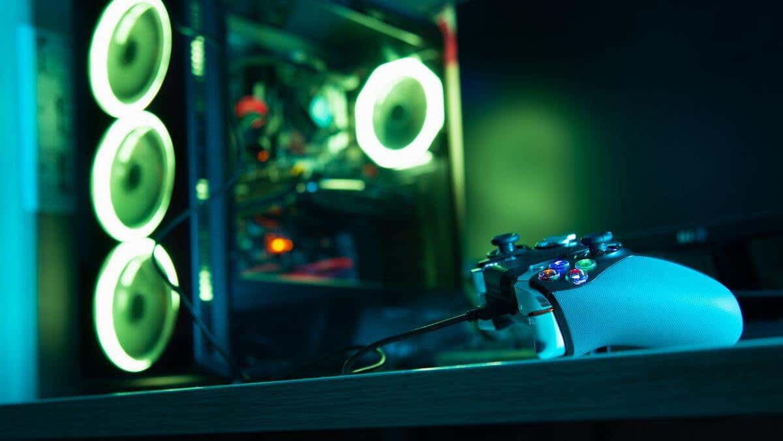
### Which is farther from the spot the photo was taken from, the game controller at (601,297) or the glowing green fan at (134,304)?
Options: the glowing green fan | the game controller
the glowing green fan

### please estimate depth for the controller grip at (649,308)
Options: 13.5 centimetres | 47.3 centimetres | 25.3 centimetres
47.3 centimetres

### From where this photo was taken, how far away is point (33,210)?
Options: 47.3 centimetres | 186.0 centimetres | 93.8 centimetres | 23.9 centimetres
93.8 centimetres

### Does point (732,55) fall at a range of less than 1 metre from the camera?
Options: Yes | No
Yes

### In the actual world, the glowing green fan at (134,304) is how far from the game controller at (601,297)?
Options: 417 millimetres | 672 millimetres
417 millimetres

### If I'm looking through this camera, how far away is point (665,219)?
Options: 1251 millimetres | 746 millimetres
746 millimetres

